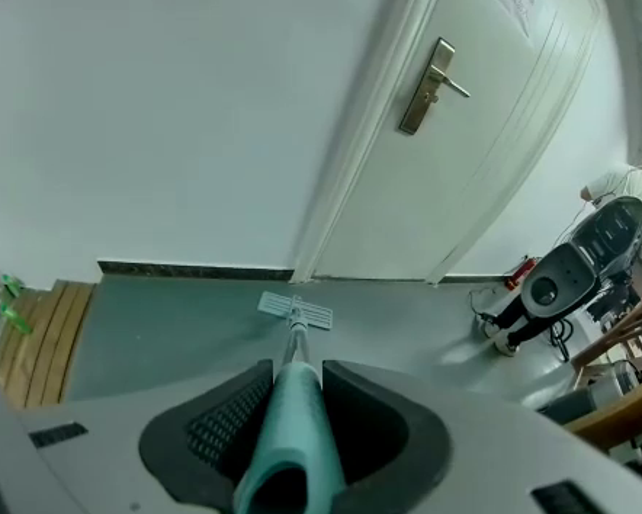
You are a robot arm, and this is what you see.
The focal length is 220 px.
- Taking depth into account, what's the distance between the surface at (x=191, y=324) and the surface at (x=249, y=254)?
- 42.1 cm
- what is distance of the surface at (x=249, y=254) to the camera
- 101.4 cm
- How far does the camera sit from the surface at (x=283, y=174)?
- 76.4 cm
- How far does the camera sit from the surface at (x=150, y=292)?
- 86.6 cm
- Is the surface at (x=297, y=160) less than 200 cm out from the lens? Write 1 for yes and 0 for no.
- 1
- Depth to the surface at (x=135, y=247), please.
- 78.7 cm
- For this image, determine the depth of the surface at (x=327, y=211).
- 92.4 cm
